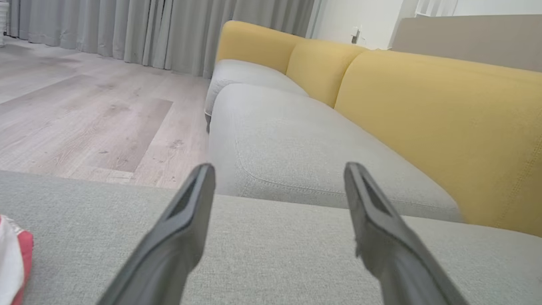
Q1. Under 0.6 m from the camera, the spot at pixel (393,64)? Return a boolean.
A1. False

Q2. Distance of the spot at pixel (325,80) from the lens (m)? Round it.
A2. 1.85 m

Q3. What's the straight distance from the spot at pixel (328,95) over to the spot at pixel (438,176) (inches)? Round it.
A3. 39 in

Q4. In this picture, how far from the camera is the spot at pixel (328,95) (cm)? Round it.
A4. 179 cm

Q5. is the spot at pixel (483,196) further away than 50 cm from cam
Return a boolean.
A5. True

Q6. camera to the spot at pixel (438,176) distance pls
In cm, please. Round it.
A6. 90 cm

